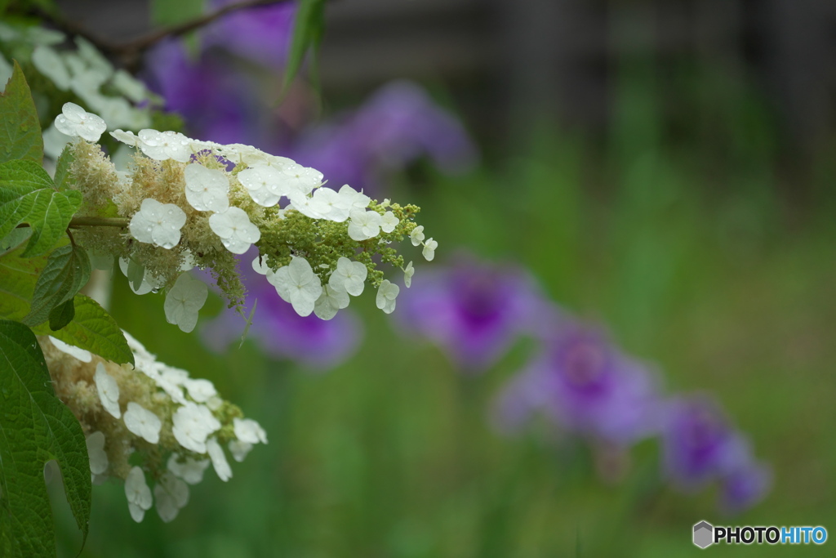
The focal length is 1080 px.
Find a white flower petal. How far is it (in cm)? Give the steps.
Position in the image: (185, 302)
Edges: (178, 326), (193, 277)
Size in the image = √((193 − 178)² + (326 − 277)²) = 51 px
Actual size ≈ 2.8 cm
Depth = focal length × actual size ÷ size in the image = 1080 × 2.8 ÷ 51 = 59.3 cm
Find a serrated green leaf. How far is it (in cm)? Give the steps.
Position in the image: (93, 332)
Edges: (42, 323), (133, 353)
Size in the image = √((133 − 42)² + (353 − 323)²) = 96 px
Actual size ≈ 5.4 cm
Depth = focal length × actual size ÷ size in the image = 1080 × 5.4 ÷ 96 = 60.8 cm
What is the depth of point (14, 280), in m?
0.618
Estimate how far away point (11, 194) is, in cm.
56.5
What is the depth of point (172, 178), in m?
0.592
